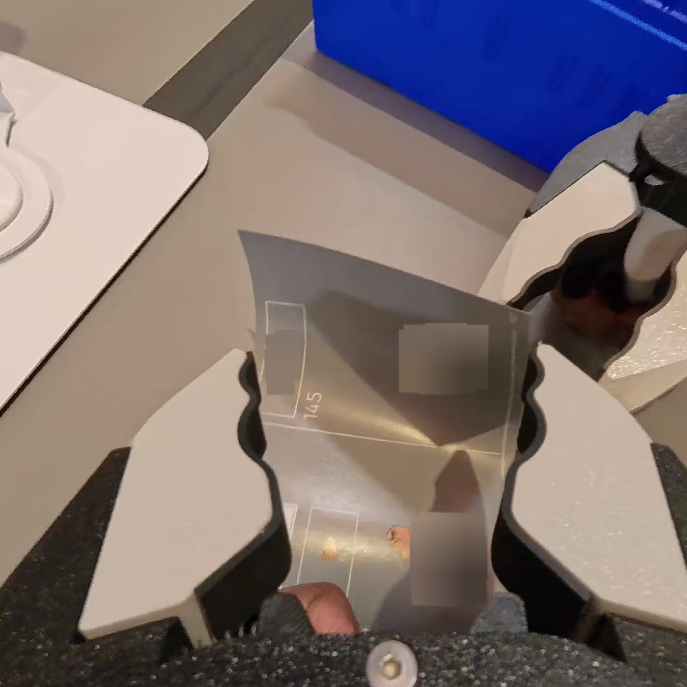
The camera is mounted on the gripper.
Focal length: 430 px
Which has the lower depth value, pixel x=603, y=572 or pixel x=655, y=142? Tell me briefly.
Looks like pixel x=603, y=572.
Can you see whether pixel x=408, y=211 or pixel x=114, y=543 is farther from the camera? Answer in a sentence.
I'd go with pixel x=408, y=211.
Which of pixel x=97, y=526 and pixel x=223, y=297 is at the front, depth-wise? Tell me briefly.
Looks like pixel x=97, y=526.
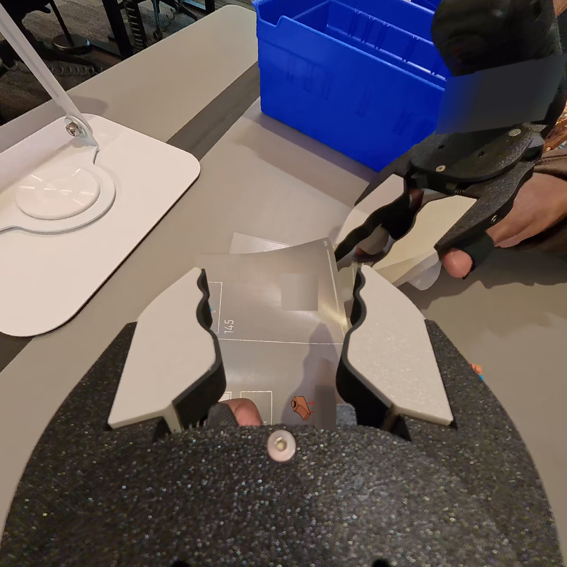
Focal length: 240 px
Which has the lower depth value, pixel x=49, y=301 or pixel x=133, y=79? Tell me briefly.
Looks like pixel x=49, y=301.
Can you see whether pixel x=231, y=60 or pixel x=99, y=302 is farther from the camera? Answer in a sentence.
I'd go with pixel x=231, y=60.
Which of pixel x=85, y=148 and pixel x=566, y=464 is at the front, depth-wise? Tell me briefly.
Looks like pixel x=566, y=464.
